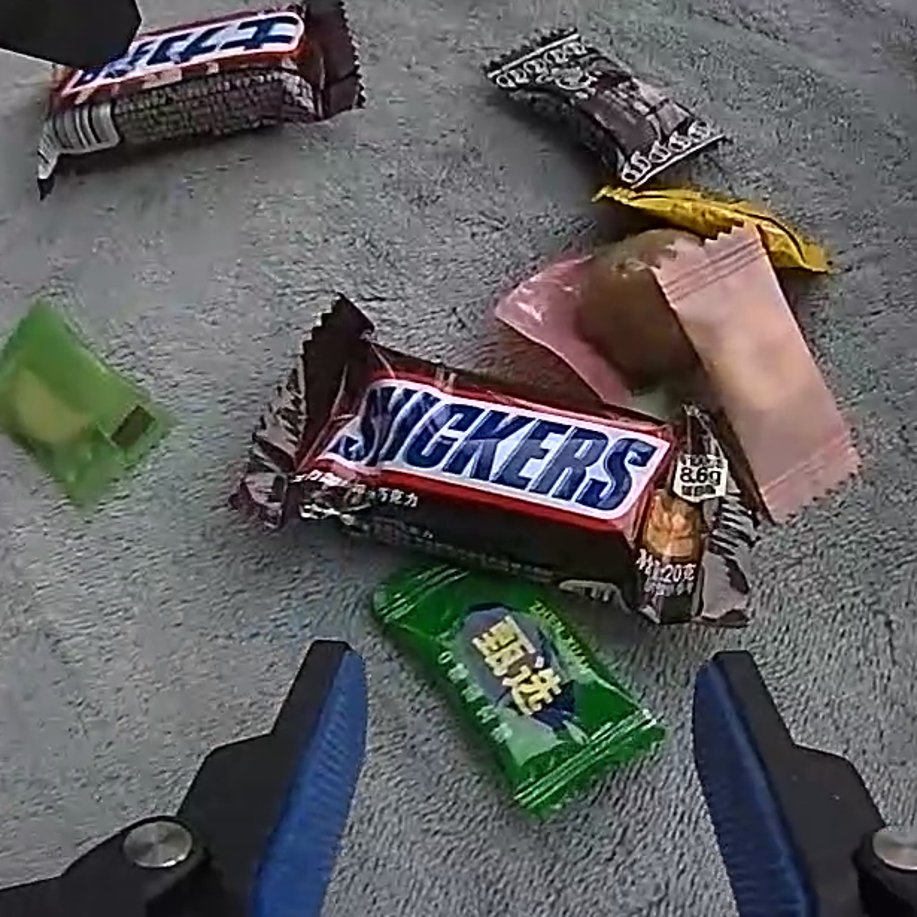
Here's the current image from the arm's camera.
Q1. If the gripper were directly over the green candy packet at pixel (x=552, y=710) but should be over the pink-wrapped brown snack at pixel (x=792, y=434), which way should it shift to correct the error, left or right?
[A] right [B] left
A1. [A] right

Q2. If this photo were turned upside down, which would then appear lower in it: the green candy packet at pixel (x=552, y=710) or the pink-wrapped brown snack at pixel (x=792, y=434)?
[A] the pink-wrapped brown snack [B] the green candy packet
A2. [A] the pink-wrapped brown snack

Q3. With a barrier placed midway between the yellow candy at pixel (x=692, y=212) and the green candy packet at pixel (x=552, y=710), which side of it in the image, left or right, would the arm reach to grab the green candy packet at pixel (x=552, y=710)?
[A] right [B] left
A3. [B] left

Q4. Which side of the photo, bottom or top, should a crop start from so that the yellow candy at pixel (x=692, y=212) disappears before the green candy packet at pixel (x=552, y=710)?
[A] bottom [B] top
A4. [B] top

